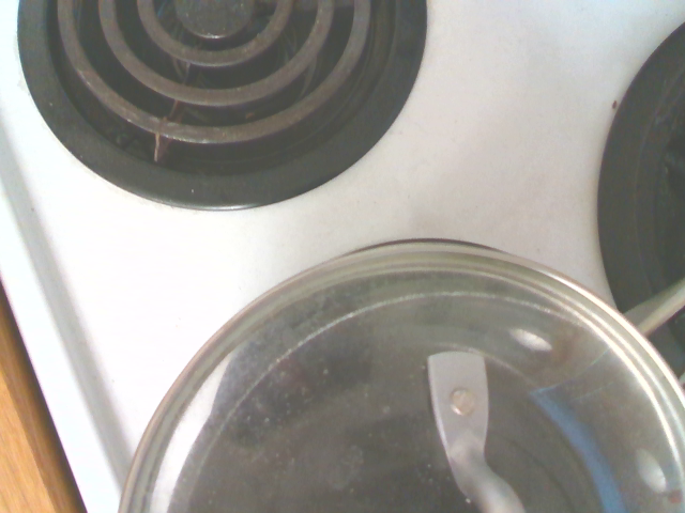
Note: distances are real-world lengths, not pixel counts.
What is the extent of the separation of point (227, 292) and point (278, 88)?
9.1cm

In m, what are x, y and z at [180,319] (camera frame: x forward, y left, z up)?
(0.278, 0.070, -0.029)

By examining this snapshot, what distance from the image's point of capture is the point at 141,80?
0.279 m

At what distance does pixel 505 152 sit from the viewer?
11.55 inches

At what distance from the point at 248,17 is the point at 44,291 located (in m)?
0.147

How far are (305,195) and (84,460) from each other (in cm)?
14.2

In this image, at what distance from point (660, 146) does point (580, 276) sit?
67mm

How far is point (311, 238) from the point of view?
0.935ft

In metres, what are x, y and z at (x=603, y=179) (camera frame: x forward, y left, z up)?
(0.289, -0.115, 0.032)

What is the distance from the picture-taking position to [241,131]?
0.916ft

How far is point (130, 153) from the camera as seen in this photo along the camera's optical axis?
283mm

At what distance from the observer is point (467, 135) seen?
294 millimetres

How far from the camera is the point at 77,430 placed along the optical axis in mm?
265

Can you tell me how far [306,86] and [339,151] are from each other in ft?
0.105

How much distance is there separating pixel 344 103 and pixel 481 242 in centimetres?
8.7

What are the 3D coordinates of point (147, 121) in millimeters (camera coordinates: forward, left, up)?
(278, 84, 55)

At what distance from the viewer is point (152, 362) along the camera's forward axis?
0.275 meters

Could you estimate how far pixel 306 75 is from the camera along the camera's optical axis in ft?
0.939
